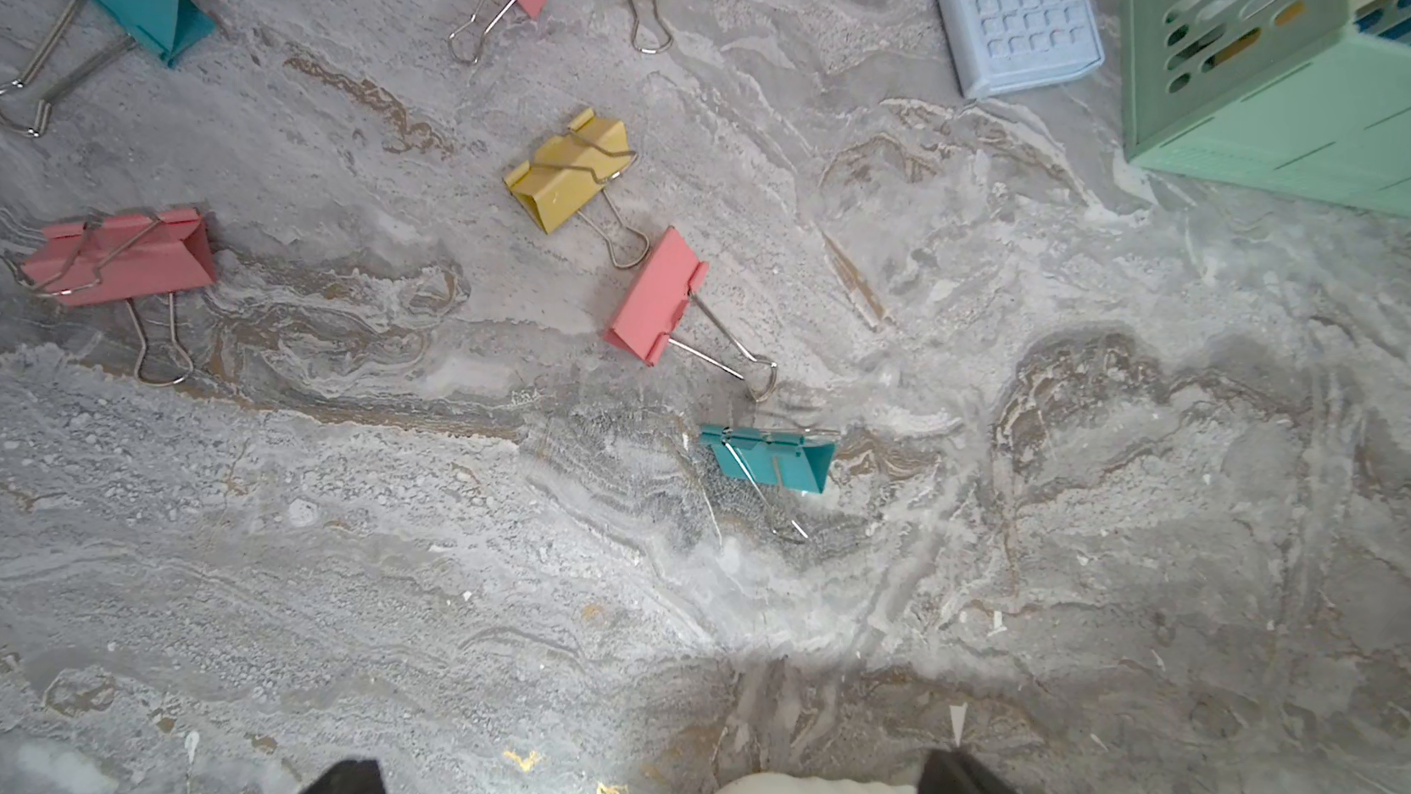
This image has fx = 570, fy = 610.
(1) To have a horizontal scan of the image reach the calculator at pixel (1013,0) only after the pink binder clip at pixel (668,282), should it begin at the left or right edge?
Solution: Left.
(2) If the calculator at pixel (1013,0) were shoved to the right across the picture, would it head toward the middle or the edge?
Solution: The edge.
